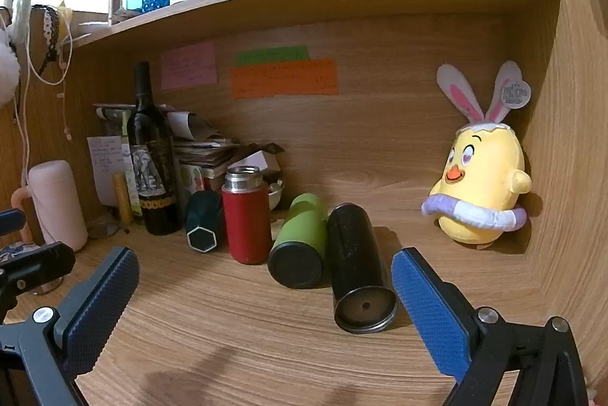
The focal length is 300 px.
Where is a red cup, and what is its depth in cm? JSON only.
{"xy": [246, 197], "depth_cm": 37.8}
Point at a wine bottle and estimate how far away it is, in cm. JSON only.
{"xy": [148, 129], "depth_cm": 46.0}
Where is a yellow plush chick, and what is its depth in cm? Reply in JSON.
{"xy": [479, 187], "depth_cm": 31.5}
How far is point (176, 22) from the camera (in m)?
0.40
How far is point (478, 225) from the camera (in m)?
0.30
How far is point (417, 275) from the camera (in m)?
0.09
